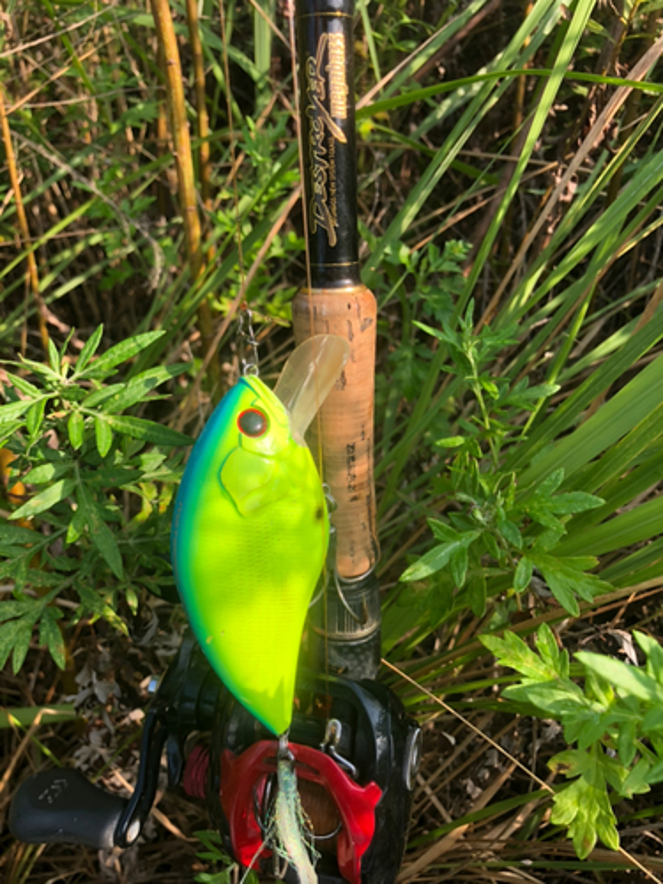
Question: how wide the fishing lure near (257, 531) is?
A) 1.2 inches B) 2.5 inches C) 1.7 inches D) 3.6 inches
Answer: C

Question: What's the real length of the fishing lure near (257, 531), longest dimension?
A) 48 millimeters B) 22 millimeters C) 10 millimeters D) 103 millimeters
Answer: D

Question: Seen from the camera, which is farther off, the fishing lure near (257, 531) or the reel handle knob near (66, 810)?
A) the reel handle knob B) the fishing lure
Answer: A

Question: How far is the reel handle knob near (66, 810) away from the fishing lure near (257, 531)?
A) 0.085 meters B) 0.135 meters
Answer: B

